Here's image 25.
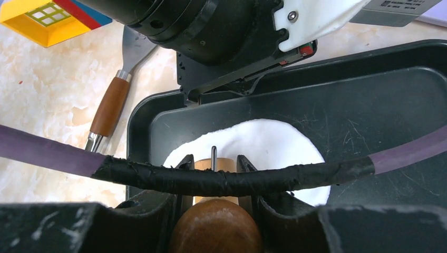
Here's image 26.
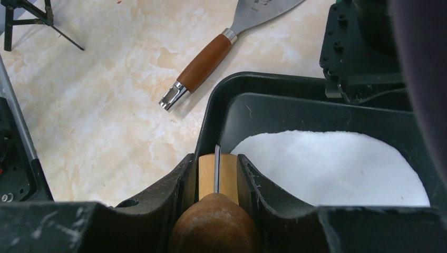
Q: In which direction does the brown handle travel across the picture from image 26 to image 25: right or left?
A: Left.
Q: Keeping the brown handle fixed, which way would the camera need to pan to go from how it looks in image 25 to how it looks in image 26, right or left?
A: Left.
